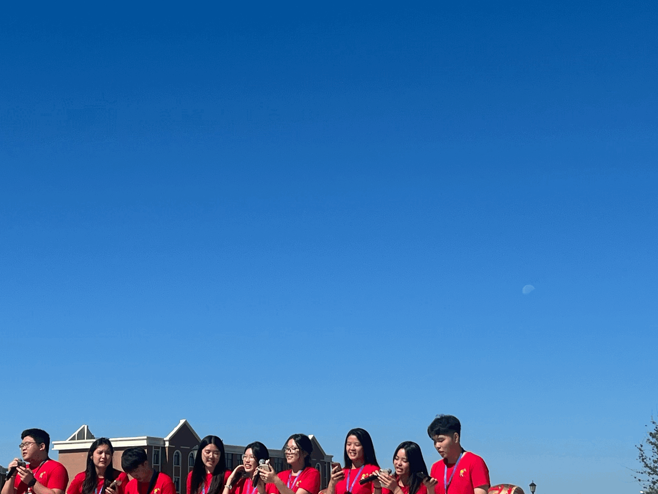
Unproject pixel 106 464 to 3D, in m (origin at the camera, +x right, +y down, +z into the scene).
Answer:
(-1.89, 1.84, 9.51)

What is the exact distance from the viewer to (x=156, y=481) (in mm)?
9794

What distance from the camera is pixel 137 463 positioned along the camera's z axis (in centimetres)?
963

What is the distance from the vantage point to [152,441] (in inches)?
3067

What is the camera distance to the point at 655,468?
60186 millimetres

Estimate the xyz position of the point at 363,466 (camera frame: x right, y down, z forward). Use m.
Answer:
(0.27, 1.74, 8.96)

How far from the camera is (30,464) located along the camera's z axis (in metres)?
9.91

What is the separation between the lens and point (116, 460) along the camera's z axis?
204 feet

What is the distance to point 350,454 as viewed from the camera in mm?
9021

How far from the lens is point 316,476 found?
921 cm

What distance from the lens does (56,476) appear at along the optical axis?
9802 millimetres
